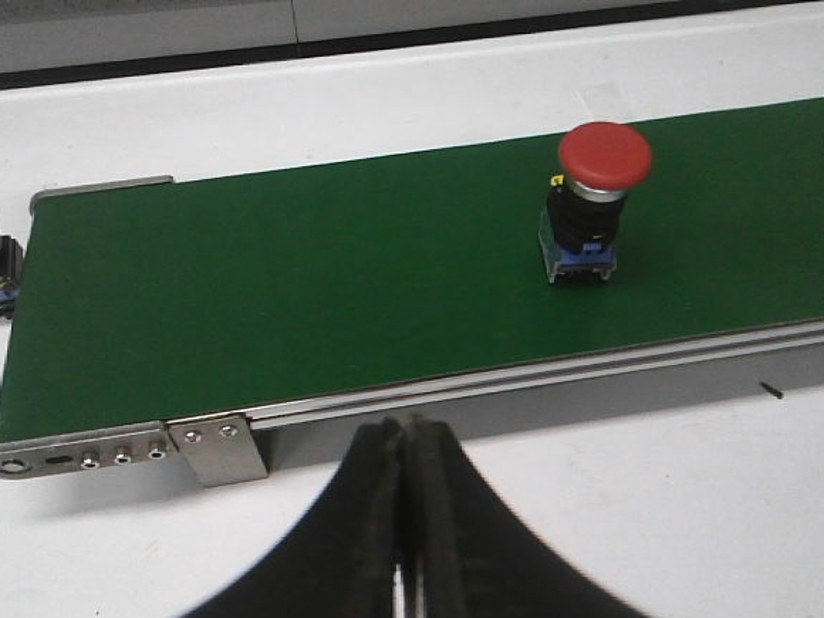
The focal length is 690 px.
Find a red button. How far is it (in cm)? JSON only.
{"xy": [604, 155], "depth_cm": 29.0}
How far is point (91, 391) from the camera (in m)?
0.31
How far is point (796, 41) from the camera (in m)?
0.56
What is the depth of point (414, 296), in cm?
34.2
